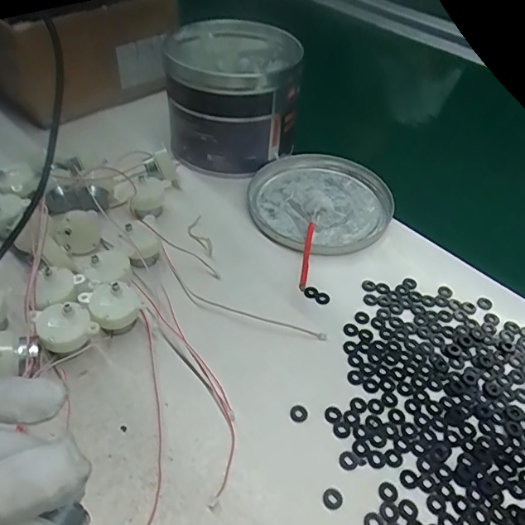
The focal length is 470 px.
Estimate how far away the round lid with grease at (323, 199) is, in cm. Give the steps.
Edges: (247, 204), (394, 204)
Actual size ≈ 13.7 cm
Apparent size = 394 - 247 = 147 px
Depth = focal length · actual size / apparent size = 470 · 13.7 / 147 = 43.8 cm
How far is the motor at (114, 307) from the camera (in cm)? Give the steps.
Edges: (100, 285), (130, 329)
Actual size ≈ 3.6 cm
Apparent size = √((130 - 100)² + (329 - 285)²) = 53 px
Depth = focal length · actual size / apparent size = 470 · 3.6 / 53 = 31.9 cm
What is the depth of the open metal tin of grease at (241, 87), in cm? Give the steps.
Edges: (233, 19), (233, 175)
Actual size ≈ 15.9 cm
Apparent size = 175 - 19 = 156 px
Depth = focal length · actual size / apparent size = 470 · 15.9 / 156 = 47.9 cm
